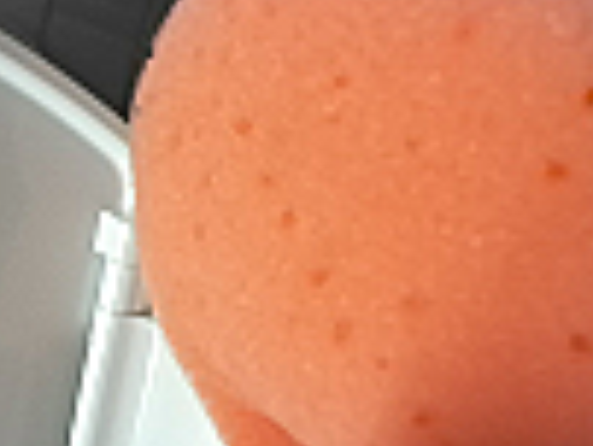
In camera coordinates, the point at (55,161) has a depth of 21.9 centimetres.
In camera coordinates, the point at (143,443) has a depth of 22.8 centimetres.
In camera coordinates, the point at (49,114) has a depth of 21.3 centimetres.
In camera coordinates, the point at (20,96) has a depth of 20.7 centimetres.
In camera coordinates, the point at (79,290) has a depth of 23.4 centimetres.
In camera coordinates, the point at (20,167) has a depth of 21.4 centimetres.
